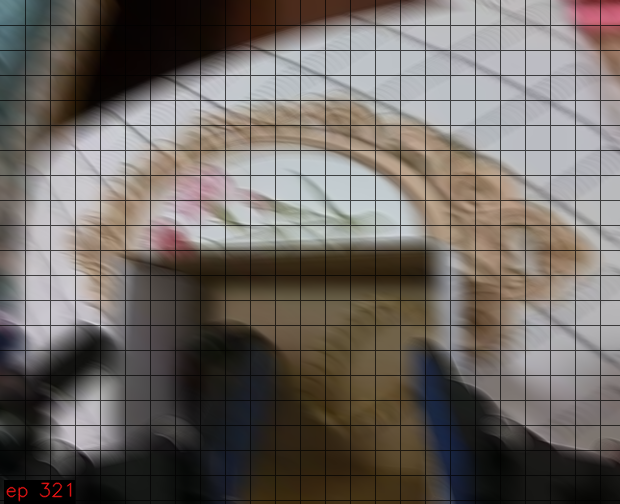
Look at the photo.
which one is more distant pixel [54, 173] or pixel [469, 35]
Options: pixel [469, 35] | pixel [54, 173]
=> pixel [54, 173]
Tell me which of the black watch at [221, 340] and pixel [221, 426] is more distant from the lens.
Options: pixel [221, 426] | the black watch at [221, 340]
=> the black watch at [221, 340]
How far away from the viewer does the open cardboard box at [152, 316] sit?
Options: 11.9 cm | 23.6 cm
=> 23.6 cm
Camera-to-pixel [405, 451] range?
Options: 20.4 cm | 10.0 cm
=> 20.4 cm
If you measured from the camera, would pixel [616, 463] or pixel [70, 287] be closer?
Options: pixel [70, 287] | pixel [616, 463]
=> pixel [616, 463]
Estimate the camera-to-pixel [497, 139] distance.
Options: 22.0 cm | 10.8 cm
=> 22.0 cm
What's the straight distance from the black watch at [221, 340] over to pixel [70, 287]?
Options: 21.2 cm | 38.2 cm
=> 21.2 cm
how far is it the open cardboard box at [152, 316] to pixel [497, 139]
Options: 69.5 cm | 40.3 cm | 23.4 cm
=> 23.4 cm
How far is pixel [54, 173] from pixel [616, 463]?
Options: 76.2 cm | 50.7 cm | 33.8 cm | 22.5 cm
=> 50.7 cm
